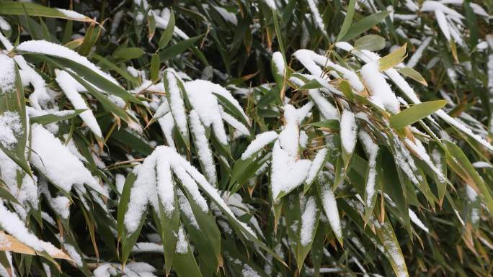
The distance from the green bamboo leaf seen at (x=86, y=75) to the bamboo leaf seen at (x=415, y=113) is nineteen inches.
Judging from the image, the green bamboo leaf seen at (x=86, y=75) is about eight inches long.
